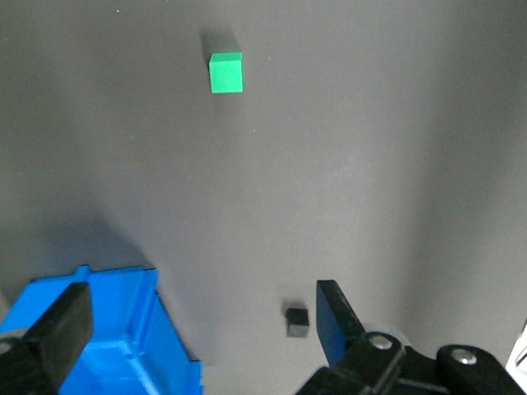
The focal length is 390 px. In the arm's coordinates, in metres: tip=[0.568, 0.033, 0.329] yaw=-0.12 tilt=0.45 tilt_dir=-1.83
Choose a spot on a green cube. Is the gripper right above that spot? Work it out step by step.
Green cube: pixel (224, 65)
Where the gripper would land: (237, 76)
Error right in the picture ≈ -0.014 m
Error up in the picture ≈ 0.012 m
Picture right, in the arm's axes = (cos(yaw), sin(yaw)) = (cos(-0.12), sin(-0.12)) = (0.993, -0.120)
Picture up, in the arm's axes = (-sin(yaw), cos(yaw)) = (0.120, 0.993)
Move = error right × picture right + error up × picture up = -0.014 × (0.993, -0.120) + 0.012 × (0.120, 0.993) = (-0.012, 0.014) m
Goal = tip + move = (0.568, 0.033) + (-0.012, 0.014) = (0.556, 0.047) m
Length of the move = √((-0.012)² + 0.014²) = 0.018 m
Lined up (within 0.02 m)? 0.018 < 0.02, so yes
